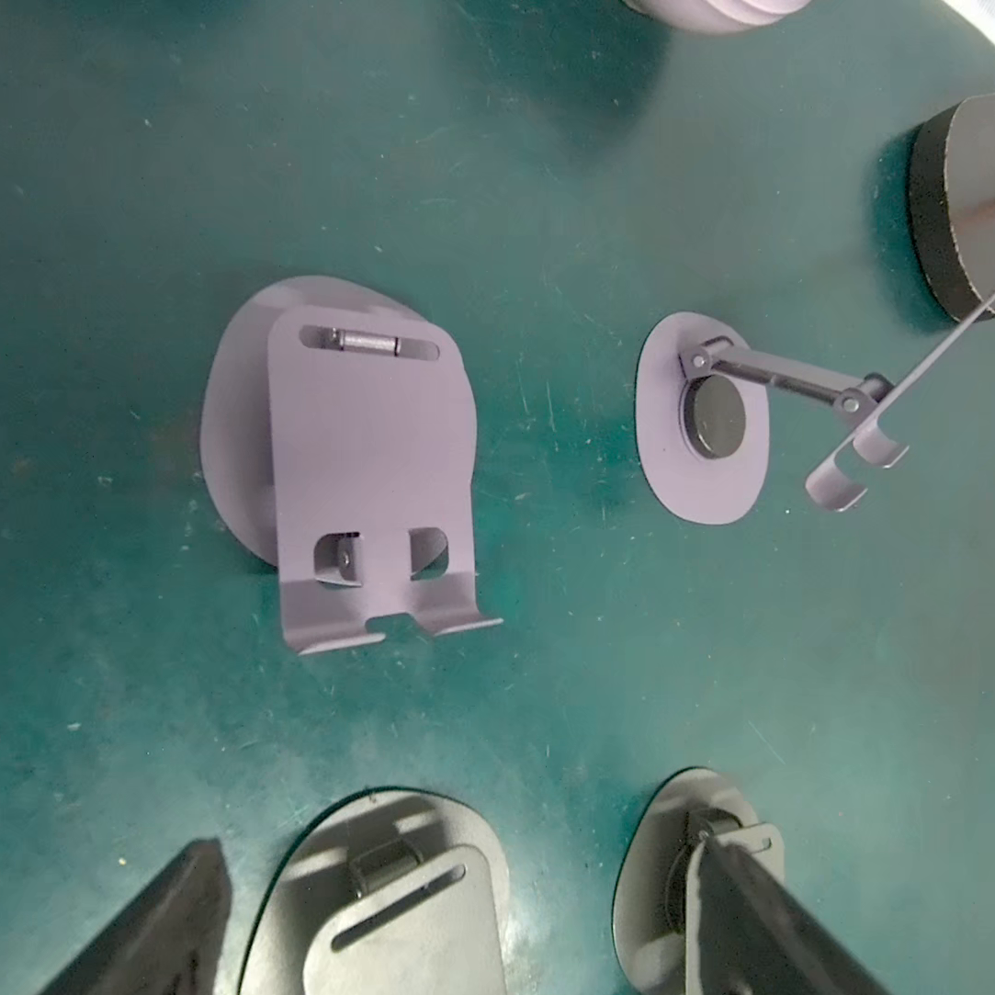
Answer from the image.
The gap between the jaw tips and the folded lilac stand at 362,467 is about 10.2 cm.
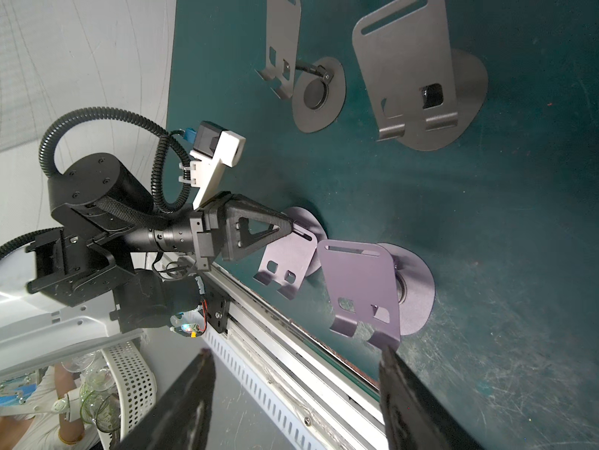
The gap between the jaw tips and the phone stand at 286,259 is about 24.7 cm.
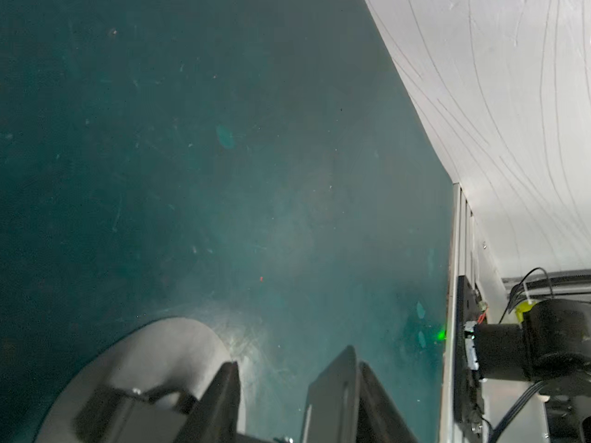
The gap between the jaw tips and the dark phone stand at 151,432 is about 5.7 cm.
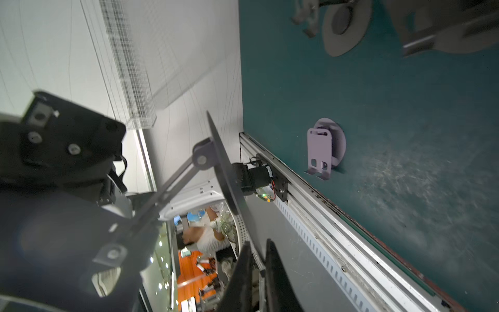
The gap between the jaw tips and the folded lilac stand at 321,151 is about 25.7 cm.
